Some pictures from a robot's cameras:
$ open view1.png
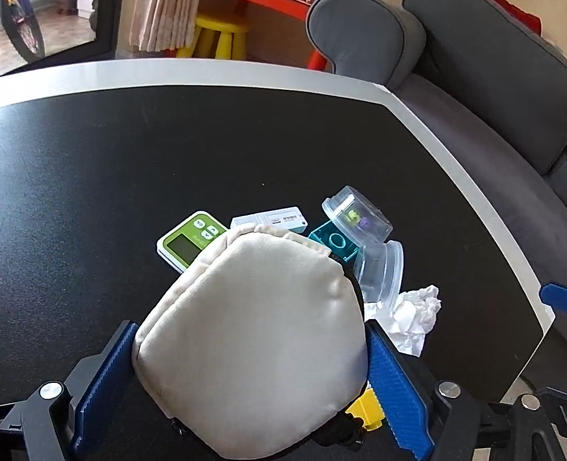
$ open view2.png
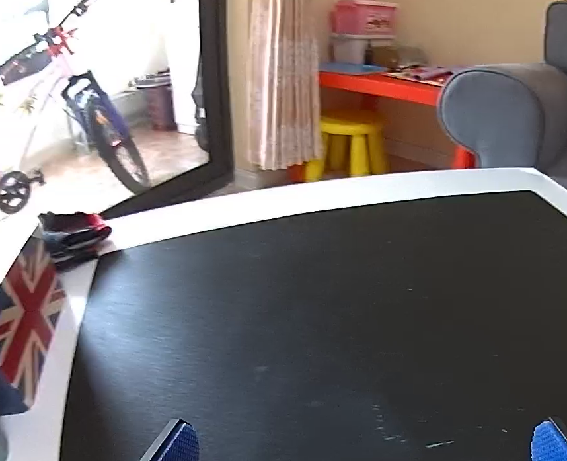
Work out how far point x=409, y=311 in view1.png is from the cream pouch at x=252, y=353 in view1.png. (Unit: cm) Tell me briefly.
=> About 12.7 cm.
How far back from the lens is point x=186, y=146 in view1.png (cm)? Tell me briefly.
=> 26.7 cm, roughly.
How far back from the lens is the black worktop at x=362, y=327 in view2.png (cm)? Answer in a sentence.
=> The camera is 33.3 cm from the black worktop at x=362, y=327 in view2.png.
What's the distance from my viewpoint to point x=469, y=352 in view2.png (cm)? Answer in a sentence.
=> It's 29.6 cm away.
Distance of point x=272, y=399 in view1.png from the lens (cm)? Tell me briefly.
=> Roughly 9.4 cm.
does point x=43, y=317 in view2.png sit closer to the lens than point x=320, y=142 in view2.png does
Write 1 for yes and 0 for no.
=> 1
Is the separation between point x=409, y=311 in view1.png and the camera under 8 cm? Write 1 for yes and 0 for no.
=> 0
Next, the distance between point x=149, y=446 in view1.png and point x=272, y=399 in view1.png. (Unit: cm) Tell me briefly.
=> Around 8.7 cm.
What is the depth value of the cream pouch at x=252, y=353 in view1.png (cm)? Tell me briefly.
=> About 9.4 cm.
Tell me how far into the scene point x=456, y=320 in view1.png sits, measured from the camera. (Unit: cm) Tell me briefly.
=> Roughly 24.7 cm from the viewpoint.
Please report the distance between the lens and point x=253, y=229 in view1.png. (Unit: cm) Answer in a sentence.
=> Its depth is about 10.2 cm.
